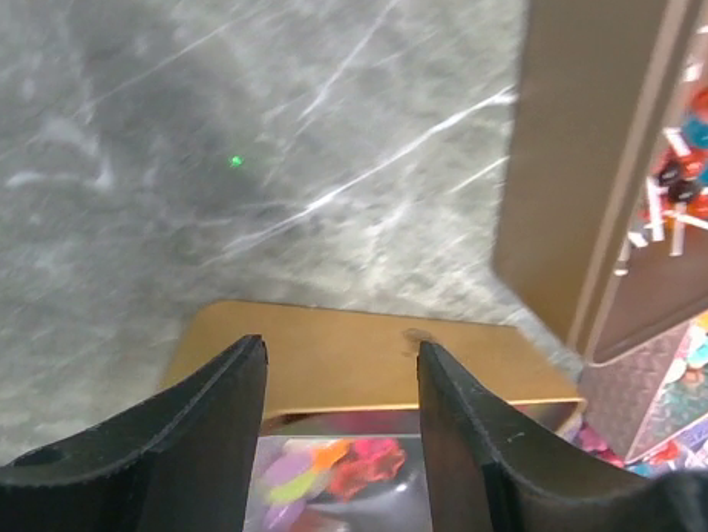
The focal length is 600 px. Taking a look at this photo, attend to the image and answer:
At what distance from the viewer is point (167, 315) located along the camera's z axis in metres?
0.200

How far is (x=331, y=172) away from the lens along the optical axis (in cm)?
19.5

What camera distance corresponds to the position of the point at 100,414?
21.3 centimetres

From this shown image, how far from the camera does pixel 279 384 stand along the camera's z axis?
0.187m

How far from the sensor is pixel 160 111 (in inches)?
6.17

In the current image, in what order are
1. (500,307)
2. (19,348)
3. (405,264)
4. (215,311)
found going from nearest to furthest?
(19,348) < (215,311) < (405,264) < (500,307)

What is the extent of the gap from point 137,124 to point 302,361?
0.091m

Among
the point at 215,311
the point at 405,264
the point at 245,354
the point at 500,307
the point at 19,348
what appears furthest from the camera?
the point at 500,307

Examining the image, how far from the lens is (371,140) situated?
19.4 centimetres

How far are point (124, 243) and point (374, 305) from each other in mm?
106

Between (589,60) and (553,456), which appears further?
(589,60)

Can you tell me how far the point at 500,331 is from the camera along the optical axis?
11.55 inches

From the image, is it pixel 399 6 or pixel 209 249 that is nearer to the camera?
pixel 399 6

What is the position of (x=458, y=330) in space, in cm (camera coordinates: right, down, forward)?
(4.8, 3.0, 27.6)

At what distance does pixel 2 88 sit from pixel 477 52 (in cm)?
13.4

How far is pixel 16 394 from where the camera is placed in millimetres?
191

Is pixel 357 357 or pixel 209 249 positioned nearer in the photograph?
pixel 209 249

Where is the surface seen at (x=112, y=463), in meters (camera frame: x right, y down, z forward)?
(-0.029, 0.024, 0.071)

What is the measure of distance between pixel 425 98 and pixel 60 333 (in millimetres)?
136

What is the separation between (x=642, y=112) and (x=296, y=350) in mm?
129

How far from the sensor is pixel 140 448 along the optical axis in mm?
79

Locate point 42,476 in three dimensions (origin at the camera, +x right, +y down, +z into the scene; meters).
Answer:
(-0.033, 0.022, 0.063)

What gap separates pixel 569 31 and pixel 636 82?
0.029 meters
